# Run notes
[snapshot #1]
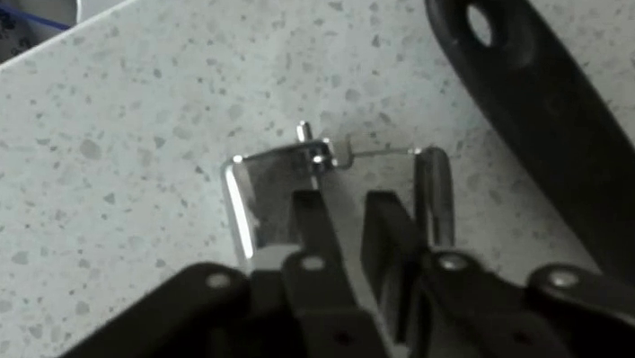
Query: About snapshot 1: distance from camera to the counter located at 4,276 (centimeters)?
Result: 16.8
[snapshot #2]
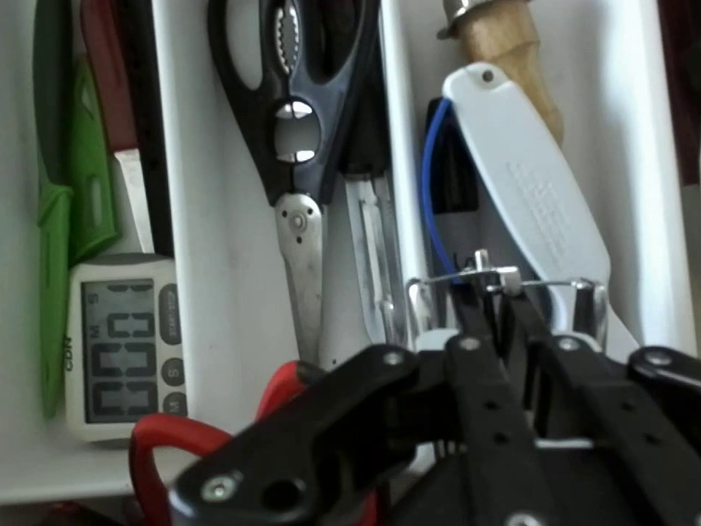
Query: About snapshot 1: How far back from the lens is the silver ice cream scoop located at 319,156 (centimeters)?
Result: 18.3
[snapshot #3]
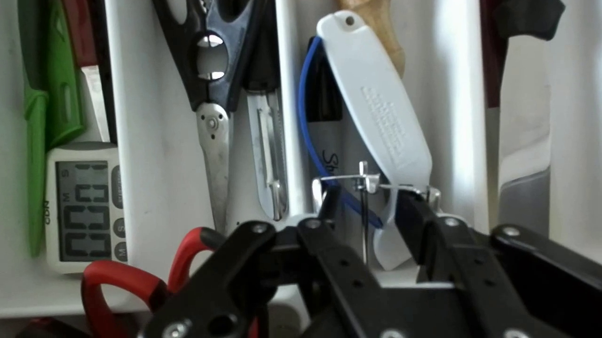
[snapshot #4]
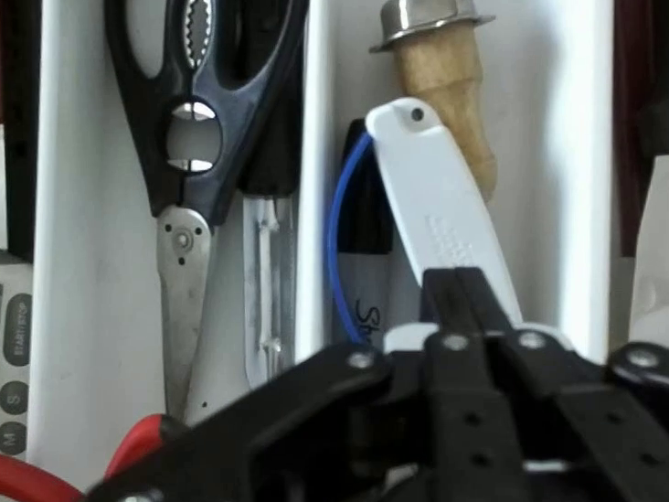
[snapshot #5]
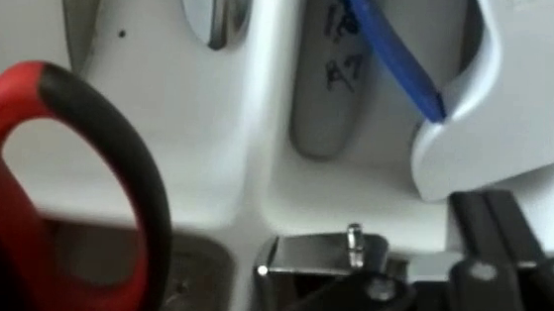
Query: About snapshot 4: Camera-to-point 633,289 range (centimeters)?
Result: 23.5
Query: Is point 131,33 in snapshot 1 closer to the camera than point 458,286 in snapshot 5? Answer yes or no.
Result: No
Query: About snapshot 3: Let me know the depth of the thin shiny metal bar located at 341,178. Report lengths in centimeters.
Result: 20.2
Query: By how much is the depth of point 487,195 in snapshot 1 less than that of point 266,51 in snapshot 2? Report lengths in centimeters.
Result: 3.4
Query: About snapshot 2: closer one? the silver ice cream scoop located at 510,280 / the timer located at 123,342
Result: silver ice cream scoop
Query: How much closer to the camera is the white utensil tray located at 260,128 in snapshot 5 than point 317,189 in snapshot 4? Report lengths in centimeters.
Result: 4.3
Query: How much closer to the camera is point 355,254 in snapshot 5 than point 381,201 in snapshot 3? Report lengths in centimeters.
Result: 3.5
